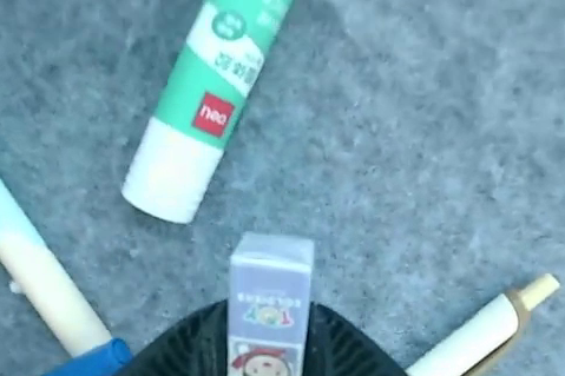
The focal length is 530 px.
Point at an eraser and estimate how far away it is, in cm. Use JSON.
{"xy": [271, 289], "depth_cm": 10.9}
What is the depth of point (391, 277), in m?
0.154
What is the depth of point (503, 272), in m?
0.153
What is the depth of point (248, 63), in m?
0.128
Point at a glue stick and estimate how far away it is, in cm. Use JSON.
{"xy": [223, 88], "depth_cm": 12.7}
